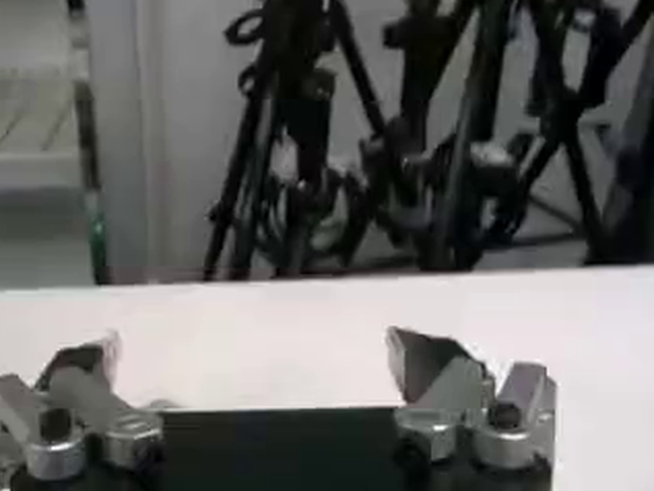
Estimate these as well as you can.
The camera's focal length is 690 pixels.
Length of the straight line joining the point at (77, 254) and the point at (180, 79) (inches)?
14.0 inches.
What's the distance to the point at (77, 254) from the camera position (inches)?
45.2 inches.
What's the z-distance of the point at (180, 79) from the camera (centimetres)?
117.4 centimetres.
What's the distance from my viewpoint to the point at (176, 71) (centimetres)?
116.5 centimetres.
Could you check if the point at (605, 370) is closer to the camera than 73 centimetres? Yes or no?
Yes.
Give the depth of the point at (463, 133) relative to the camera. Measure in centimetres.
92.4 centimetres.
